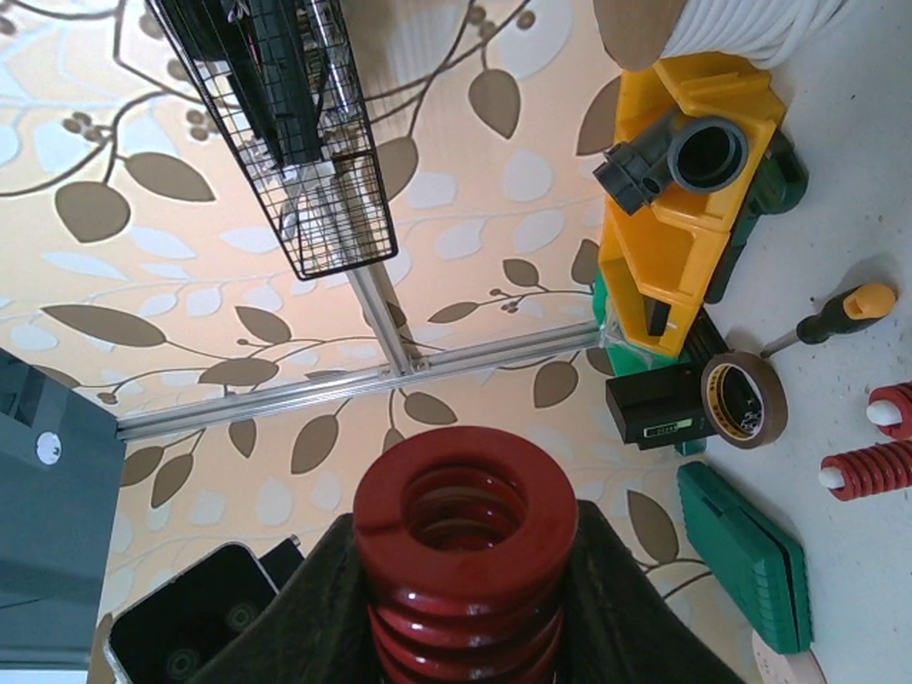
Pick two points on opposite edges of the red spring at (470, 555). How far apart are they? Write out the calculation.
Actual span ≈ 2.8 cm
Edges: (361, 555), (567, 555)
Span in pixels = 567 - 361 = 206 px
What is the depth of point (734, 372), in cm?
58.0
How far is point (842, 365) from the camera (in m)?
0.429
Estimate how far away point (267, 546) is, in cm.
84.6
